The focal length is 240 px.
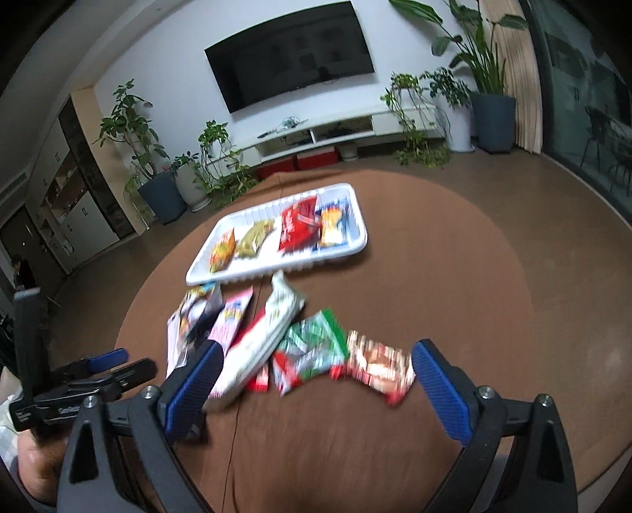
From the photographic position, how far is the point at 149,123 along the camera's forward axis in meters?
1.765

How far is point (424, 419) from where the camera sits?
0.152m

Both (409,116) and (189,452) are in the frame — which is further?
(409,116)

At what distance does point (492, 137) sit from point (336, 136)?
1.378m

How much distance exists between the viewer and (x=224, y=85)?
1603 millimetres

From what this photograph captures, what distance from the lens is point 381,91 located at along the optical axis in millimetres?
1618

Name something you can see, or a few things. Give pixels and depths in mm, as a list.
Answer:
- red-gold pack [379, 367]: 186 mm
- low TV console [316, 134]: 1855 mm
- green pack [312, 347]: 223 mm

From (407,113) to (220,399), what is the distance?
2.026 m

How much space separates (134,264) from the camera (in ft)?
6.232

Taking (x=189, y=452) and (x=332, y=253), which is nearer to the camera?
(x=189, y=452)

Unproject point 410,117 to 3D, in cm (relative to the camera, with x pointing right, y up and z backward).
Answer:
(73.5, 120.3, -149.4)

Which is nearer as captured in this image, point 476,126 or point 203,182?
point 476,126

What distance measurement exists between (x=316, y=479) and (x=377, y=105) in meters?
2.291

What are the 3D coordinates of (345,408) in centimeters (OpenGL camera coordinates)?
(2.5, -11.4, -18.3)

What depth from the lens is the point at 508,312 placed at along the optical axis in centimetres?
18.7

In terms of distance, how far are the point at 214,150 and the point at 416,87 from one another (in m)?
1.853

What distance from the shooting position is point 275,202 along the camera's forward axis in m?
0.458

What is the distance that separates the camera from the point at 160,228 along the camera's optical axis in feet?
7.628
